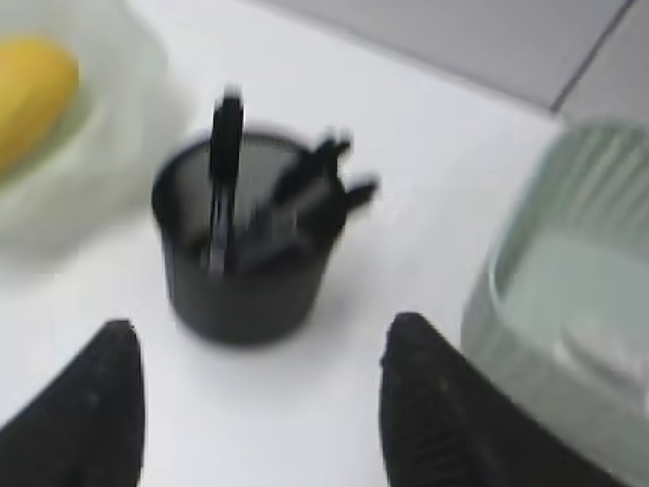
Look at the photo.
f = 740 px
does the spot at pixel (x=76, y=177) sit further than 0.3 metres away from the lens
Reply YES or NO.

YES

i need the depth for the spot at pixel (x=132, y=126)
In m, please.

0.381 metres

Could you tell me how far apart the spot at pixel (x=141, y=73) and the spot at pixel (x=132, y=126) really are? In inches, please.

1.7 inches

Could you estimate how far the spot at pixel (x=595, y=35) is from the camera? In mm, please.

437 millimetres

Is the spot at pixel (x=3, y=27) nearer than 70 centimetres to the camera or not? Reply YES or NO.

YES

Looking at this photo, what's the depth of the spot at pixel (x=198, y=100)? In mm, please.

429 millimetres

